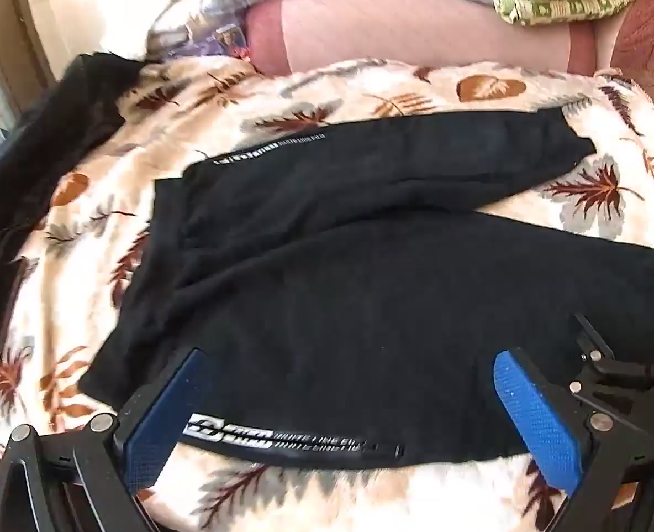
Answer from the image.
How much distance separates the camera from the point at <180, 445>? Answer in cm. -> Approximately 19 cm
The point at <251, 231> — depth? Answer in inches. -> Approximately 11 in
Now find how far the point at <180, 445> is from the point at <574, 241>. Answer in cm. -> Approximately 35 cm
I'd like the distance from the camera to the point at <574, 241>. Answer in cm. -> Approximately 24 cm
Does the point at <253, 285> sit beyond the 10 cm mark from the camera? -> Yep
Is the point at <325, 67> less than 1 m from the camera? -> Yep
